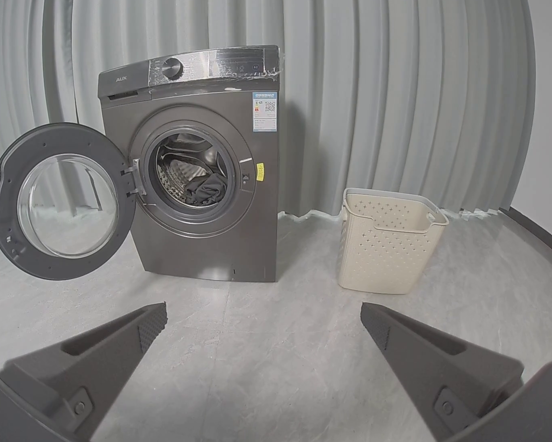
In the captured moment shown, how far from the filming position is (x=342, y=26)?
0.794 m

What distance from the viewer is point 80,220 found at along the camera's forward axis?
4.024 ft

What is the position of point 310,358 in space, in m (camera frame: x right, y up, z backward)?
(0.112, -0.436, -0.603)

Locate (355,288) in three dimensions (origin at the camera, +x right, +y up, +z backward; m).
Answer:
(0.332, -0.281, -0.834)

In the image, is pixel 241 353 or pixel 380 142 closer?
pixel 241 353

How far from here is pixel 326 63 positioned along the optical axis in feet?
3.051

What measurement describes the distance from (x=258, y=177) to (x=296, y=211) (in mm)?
758

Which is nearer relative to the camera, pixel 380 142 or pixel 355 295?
pixel 355 295

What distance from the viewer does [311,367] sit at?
0.577 metres

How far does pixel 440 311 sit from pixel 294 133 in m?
1.110

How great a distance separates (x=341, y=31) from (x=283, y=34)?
0.308 m

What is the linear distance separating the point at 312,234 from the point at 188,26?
4.393 ft

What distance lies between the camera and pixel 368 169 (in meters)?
1.218

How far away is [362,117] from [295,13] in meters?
0.672

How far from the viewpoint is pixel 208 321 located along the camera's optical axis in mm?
708

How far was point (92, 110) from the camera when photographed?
938 millimetres

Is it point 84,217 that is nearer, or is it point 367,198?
point 367,198

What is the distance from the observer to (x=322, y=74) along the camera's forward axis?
970 mm

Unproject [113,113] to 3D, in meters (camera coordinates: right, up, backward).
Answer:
(-0.532, 0.346, -0.511)

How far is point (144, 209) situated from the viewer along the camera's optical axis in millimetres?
696

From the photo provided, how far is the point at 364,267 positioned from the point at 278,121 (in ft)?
1.989

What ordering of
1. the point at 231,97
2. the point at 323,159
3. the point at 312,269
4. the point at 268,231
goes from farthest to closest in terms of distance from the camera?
1. the point at 323,159
2. the point at 312,269
3. the point at 268,231
4. the point at 231,97

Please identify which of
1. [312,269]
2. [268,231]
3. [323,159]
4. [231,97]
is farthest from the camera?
[323,159]
